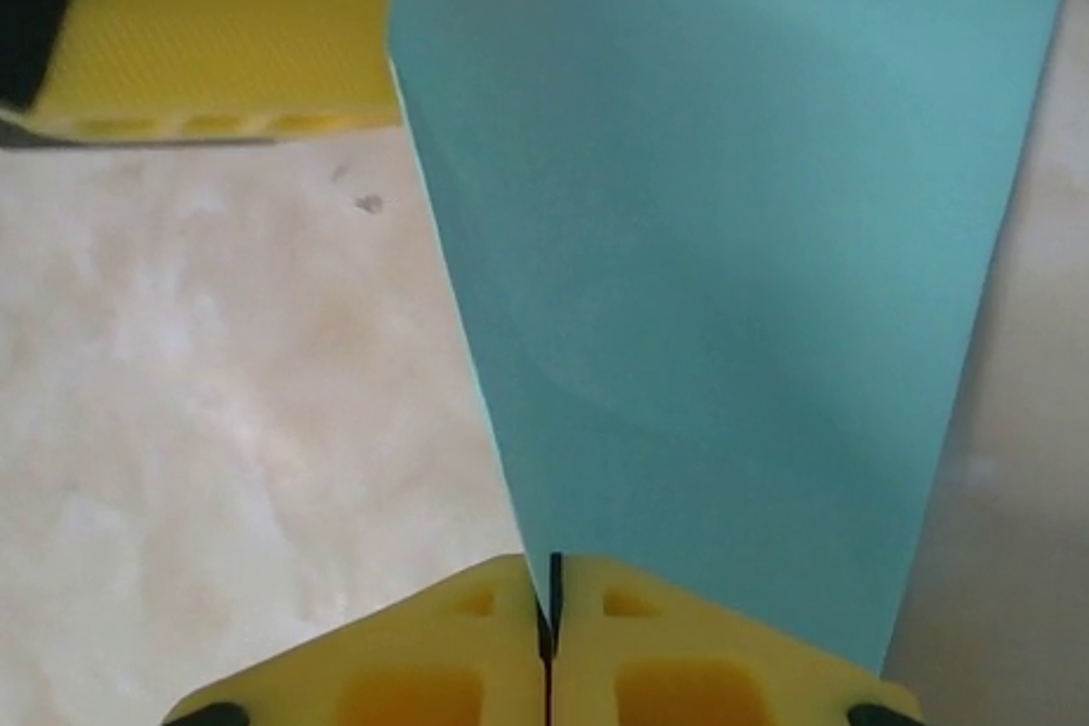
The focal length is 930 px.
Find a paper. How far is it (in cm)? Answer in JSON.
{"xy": [722, 180], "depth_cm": 11.7}
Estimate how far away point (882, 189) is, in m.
0.112
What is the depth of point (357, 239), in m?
0.161
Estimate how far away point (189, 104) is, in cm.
10.5
